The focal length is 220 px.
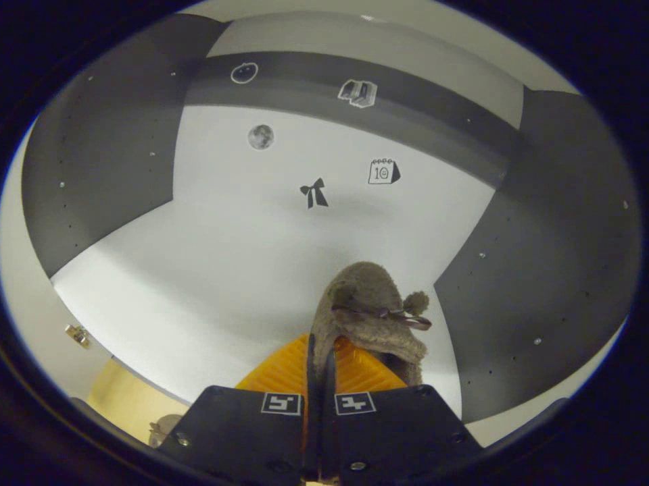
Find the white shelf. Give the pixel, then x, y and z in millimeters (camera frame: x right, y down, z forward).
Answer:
(222,270), at (-119, 36, 229)

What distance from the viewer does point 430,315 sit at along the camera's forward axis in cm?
26.1

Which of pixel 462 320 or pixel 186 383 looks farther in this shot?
pixel 462 320

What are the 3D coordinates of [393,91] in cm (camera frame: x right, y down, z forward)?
(8.1, -19.8, 18.0)

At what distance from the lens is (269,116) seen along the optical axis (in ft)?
0.726

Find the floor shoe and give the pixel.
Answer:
[164, 426]

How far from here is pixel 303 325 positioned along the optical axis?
198 mm

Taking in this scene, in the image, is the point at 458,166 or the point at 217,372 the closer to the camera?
the point at 217,372

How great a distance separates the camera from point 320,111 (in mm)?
210

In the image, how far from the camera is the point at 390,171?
0.238m

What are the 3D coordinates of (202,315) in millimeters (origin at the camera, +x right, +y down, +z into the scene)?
(-114, 77, 168)

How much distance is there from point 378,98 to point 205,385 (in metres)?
0.355

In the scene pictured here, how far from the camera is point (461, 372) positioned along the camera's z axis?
158 mm

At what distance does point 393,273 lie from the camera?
318 mm

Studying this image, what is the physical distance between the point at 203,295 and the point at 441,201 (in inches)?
11.99

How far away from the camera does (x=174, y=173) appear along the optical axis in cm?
28.3

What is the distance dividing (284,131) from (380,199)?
155mm

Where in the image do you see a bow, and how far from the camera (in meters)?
(314, 192), 0.272 meters

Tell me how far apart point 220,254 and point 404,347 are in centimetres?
23.5

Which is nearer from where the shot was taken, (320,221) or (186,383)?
(186,383)
